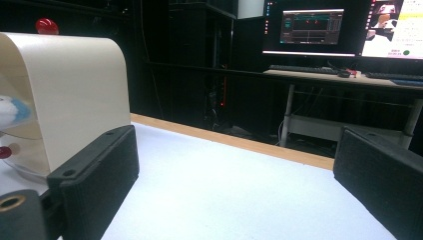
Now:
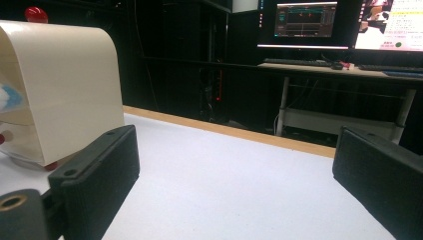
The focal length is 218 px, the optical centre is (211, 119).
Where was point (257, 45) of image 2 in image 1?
[263, 51]
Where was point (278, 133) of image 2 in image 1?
[283, 140]
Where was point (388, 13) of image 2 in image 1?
[396, 21]
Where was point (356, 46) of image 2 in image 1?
[363, 53]
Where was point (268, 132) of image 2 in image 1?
[273, 140]
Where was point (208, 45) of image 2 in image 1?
[212, 51]
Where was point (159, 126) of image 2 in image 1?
[166, 136]
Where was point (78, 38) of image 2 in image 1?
[88, 49]
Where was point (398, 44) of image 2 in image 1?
[406, 52]
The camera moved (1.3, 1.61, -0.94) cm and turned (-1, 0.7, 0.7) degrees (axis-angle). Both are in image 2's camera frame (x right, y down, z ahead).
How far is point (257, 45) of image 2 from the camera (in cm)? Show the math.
Match in image 1: (263, 51)
Lens distortion: small
With the camera's turn undone = (263, 51) rotated by (1, -0.7, -0.7) degrees = (260, 46)
Disparity in x = 260 - 257 = 3 px, too small to triangulate
Depth by eye ~ 167.5 cm
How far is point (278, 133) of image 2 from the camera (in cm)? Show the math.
Match in image 1: (283, 140)
Lens distortion: small
With the camera's turn undone = (283, 140) rotated by (1, -0.7, -0.7) degrees = (280, 135)
Disparity in x = 280 - 278 = 2 px, too small to triangulate
Depth by eye ~ 184.8 cm
